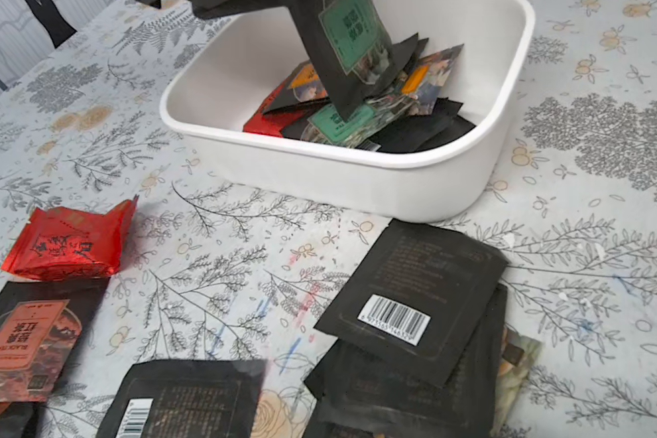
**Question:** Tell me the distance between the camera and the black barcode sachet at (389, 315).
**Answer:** 230 millimetres.

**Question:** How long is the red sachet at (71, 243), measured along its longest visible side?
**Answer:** 89 millimetres.

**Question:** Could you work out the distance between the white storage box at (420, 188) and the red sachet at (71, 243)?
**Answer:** 245 millimetres.

